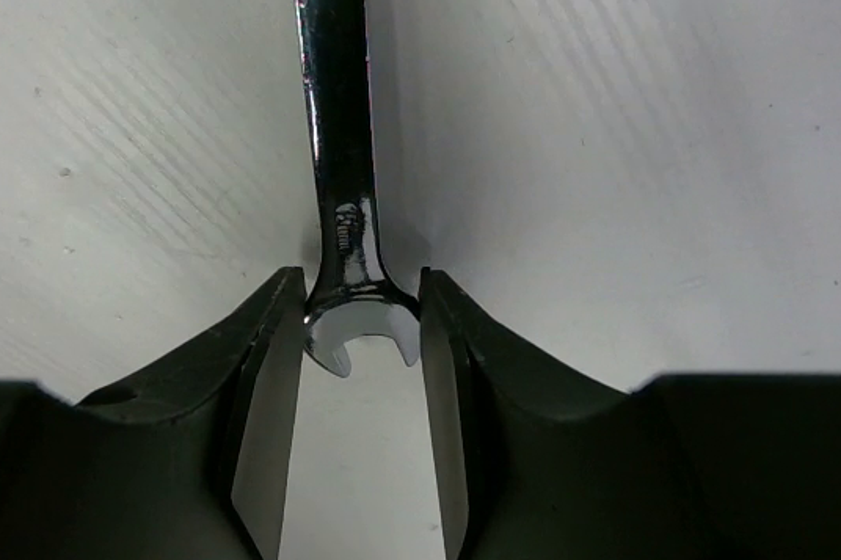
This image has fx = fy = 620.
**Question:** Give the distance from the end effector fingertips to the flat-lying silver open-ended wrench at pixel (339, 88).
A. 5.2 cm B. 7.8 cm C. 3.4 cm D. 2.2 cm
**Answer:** A. 5.2 cm

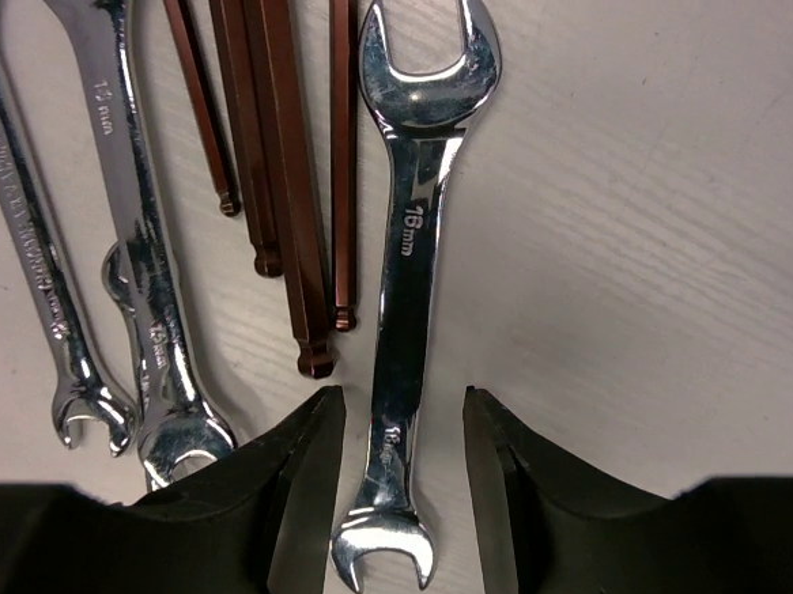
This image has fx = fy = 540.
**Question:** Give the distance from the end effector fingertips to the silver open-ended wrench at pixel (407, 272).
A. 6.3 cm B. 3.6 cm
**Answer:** B. 3.6 cm

